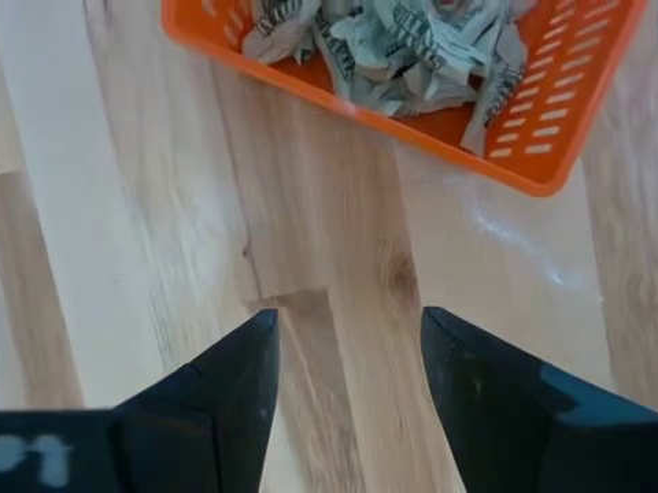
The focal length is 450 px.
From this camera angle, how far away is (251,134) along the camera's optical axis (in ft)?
0.690

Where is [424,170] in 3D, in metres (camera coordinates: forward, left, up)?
(0.214, -0.045, 0.036)

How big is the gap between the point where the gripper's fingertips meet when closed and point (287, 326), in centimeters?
11.3

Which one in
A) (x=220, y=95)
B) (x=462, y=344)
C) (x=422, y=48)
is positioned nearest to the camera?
(x=462, y=344)

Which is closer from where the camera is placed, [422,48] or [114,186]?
[422,48]

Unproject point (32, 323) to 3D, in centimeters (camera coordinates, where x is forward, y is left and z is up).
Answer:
(21.4, 14.8, -3.8)

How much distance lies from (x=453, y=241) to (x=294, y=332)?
0.089m

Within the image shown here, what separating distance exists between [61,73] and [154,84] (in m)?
0.045

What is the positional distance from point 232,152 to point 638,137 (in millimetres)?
194

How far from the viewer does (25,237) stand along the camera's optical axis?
21.0 centimetres

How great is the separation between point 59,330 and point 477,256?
0.687ft

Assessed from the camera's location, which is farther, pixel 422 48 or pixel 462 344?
pixel 422 48

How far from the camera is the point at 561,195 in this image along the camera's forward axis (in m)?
0.217

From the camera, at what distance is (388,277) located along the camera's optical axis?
217mm

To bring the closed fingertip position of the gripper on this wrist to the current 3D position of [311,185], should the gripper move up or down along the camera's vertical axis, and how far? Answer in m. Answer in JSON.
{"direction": "up", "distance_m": 0.049}

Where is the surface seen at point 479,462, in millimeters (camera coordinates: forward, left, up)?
(79, -27, -38)

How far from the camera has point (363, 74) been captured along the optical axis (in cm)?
18.1

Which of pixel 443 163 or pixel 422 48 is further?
pixel 443 163

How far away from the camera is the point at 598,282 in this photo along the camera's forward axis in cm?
22.1

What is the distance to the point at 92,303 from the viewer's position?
0.702 ft

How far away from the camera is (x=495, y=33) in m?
0.186

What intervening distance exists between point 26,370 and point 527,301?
25.1 centimetres

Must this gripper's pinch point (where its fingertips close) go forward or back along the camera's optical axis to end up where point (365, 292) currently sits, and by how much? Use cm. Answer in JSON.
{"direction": "forward", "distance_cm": 10.8}

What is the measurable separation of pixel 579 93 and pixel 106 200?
20.7cm

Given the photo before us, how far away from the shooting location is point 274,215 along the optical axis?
214 mm

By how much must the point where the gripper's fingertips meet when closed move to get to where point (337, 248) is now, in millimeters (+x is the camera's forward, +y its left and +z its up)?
(106, 2, 19)

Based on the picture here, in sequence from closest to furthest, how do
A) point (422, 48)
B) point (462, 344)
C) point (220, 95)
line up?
point (462, 344)
point (422, 48)
point (220, 95)
